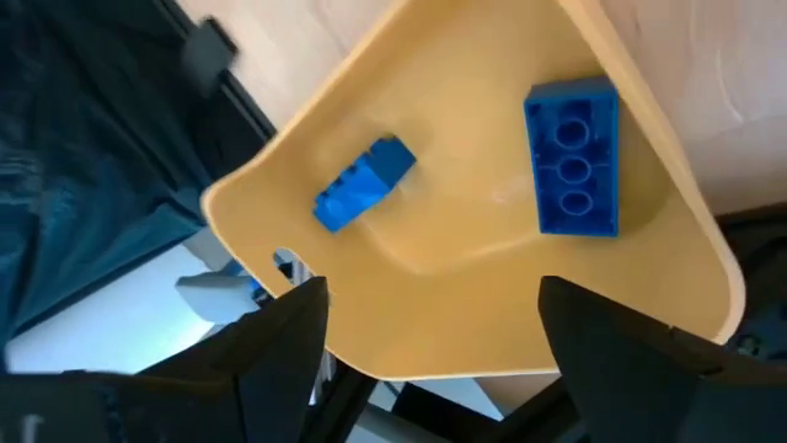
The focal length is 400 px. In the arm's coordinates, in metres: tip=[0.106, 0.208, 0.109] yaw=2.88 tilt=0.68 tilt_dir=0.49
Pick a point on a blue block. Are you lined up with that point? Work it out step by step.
Blue block: at (569, 106)
Spot straight below the gripper: (525, 145)
Offset right in the picture ≈ 0.011 m
Offset up in the picture ≈ 0.017 m
Picture right, in the arm's axes = (cos(yaw), sin(yaw)) = (cos(2.88), sin(2.88)) = (-0.966, 0.259)
Picture up, in the arm's axes = (-sin(yaw), cos(yaw)) = (-0.259, -0.966)
Move = offset right × picture right + offset up × picture up = 0.011 × (-0.966, 0.259) + 0.017 × (-0.259, -0.966) = (-0.015, -0.014) m
Goal = tip + move = (0.106, 0.208) + (-0.015, -0.014) = (0.091, 0.194) m
Length of the move = √((-0.015)² + (-0.014)²) = 0.021 m
Lined up (within 0.02 m)? 0.021 ≥ 0.02, so no
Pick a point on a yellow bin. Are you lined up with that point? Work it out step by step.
Yellow bin: at (435, 263)
Spot straight below the gripper: (525, 145)
Offset right in the picture ≈ -0.036 m
Offset up in the picture ≈ -0.111 m
Picture right, in the arm's axes = (cos(yaw), sin(yaw)) = (cos(2.88), sin(2.88)) = (-0.966, 0.259)
Picture up, in the arm's axes = (-sin(yaw), cos(yaw)) = (-0.259, -0.966)
Move = offset right × picture right + offset up × picture up = -0.036 × (-0.966, 0.259) + (-0.111) × (-0.259, -0.966) = (0.064, 0.098) m
Goal = tip + move = (0.106, 0.208) + (0.064, 0.098) = (0.170, 0.306) m
Length of the move = √(0.064² + 0.098²) = 0.117 m
Lined up (within 0.02 m)? 0.117 ≥ 0.02, so no
